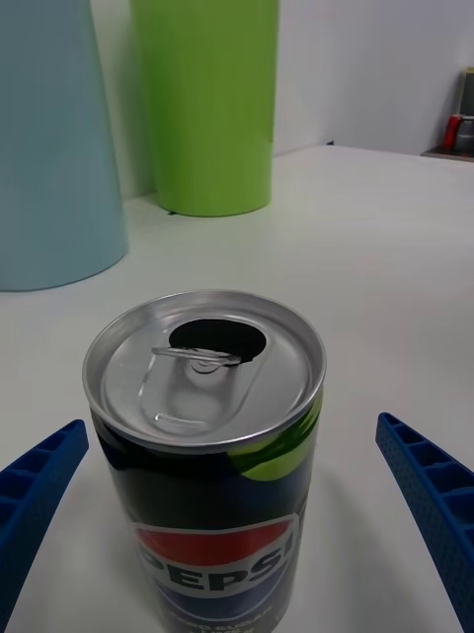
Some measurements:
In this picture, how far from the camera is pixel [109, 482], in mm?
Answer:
Approximately 177 mm.
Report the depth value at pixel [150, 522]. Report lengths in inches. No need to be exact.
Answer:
I'd estimate 3 in.
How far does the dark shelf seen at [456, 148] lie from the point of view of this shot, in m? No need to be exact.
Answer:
Somewhere near 1.26 m.
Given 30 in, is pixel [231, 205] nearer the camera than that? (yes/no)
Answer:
yes
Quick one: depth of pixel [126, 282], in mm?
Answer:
Pixel [126, 282] sits about 336 mm away.
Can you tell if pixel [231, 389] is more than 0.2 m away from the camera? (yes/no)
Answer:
no
